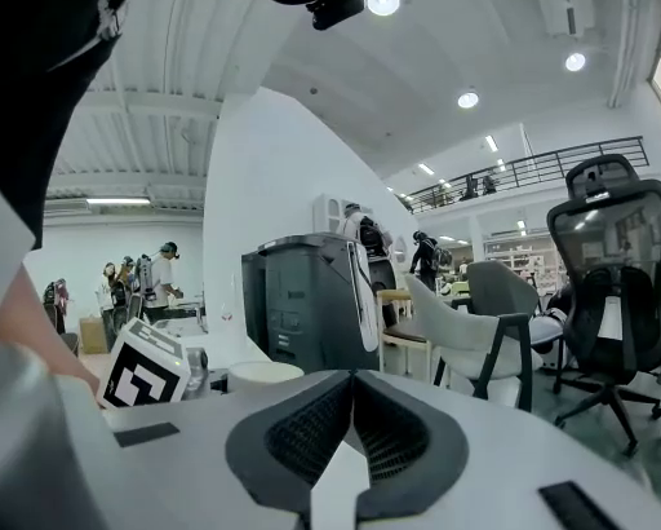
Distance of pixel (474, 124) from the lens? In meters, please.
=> 4.171 m
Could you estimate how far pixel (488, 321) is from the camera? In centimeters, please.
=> 45.9 cm
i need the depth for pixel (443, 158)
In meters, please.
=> 5.832 m
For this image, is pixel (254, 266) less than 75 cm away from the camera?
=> No
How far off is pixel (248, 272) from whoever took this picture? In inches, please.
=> 59.0 in
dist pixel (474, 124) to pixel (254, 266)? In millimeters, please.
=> 6789 mm
